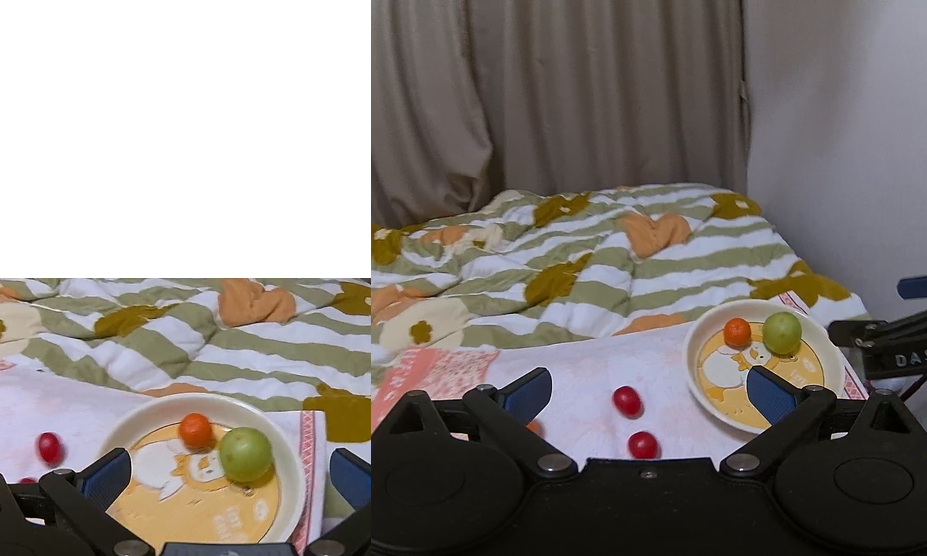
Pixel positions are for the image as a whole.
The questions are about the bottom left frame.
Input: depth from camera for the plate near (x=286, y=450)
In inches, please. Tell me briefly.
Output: Close to 13 inches.
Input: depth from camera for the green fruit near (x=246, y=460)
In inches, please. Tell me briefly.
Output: Close to 12 inches.
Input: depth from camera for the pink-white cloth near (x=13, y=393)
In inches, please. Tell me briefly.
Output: Close to 15 inches.
